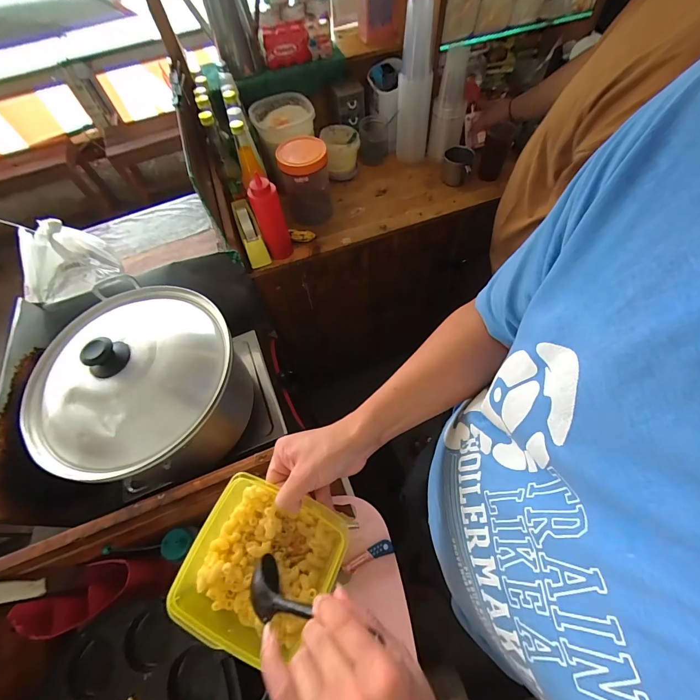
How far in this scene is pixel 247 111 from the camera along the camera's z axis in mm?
983

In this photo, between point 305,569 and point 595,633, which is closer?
point 595,633

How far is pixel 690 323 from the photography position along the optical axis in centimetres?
16.6

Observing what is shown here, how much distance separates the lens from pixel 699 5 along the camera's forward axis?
357 millimetres

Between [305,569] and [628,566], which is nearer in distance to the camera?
[628,566]

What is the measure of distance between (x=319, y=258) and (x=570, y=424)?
802 millimetres

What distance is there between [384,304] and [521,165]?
572 millimetres

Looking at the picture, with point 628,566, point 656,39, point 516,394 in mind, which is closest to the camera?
point 628,566

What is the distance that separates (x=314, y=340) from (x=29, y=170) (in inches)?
85.19

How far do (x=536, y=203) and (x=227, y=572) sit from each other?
0.744 m

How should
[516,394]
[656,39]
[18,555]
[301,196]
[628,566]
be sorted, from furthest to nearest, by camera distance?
[301,196], [18,555], [656,39], [516,394], [628,566]

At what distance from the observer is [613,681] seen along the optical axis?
0.183 metres

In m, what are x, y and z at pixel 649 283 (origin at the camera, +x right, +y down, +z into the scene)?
(0.166, -0.037, 0.187)

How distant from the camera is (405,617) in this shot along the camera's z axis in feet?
1.852

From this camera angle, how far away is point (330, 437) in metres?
0.345

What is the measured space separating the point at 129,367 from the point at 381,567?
534mm

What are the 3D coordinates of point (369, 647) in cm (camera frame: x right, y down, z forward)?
(1.3, 19.3, 22.0)

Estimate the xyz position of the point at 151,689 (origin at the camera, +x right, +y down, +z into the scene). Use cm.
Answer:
(-25.1, 43.0, 42.7)

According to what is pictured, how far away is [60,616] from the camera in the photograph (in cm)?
52.5

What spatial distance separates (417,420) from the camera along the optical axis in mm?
390

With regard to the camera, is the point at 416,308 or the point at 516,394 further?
the point at 416,308

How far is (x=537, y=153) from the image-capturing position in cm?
58.7

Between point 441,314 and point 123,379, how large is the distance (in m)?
1.004
